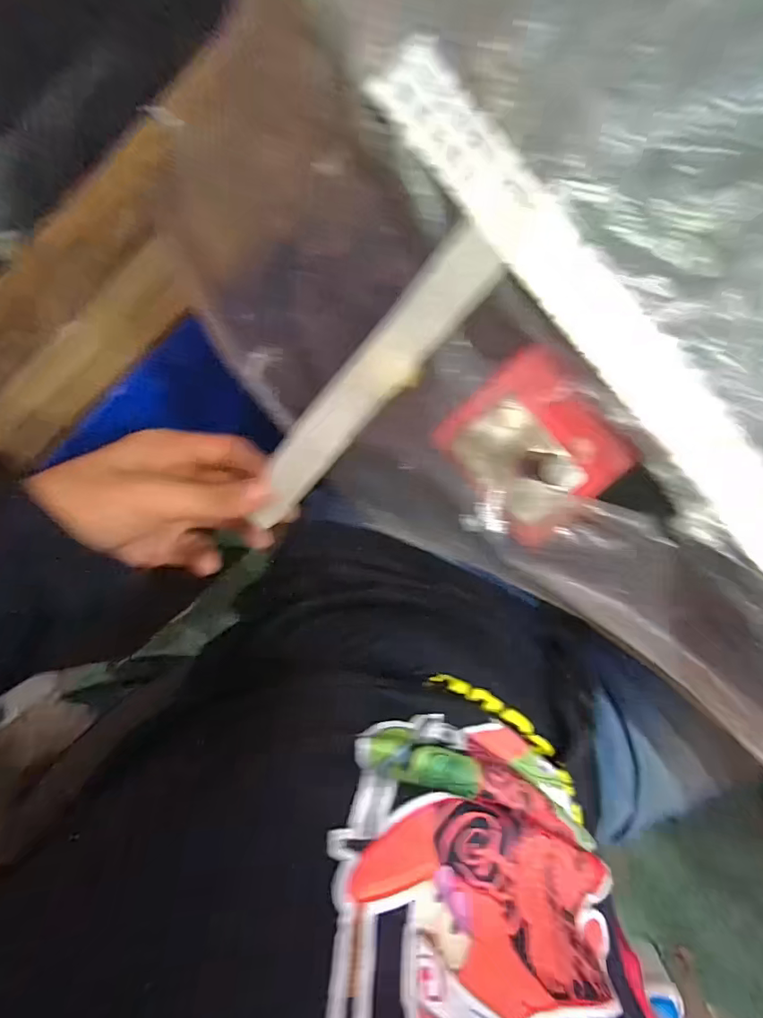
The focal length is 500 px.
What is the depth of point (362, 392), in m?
0.252
